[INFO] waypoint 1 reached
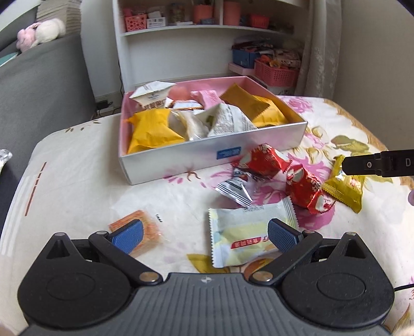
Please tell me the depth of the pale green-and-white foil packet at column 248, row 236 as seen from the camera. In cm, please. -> 16.6 centimetres
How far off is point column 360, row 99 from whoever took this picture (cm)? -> 65.5 centimetres
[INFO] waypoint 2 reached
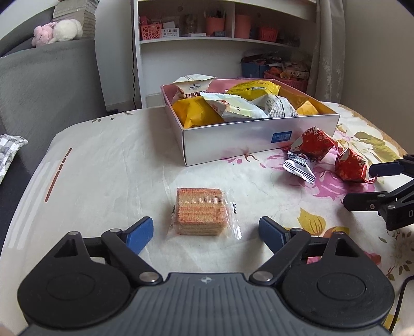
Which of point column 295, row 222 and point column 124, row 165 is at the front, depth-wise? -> Point column 295, row 222
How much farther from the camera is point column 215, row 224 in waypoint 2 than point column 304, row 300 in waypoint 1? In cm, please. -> 9.5 centimetres
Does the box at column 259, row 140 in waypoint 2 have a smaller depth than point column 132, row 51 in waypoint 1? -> Yes
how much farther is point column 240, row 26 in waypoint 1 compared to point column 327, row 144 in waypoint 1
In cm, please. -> 48.7 centimetres
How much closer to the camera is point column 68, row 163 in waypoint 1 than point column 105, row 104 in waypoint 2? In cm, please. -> 69.1 centimetres
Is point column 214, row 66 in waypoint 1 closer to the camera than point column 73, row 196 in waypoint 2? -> No
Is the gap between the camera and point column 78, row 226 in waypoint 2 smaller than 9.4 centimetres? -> No
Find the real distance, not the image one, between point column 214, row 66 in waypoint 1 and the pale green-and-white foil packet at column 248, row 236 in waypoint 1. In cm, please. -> 119.8 centimetres
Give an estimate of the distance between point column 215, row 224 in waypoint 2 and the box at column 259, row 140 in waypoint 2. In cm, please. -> 12.4 centimetres
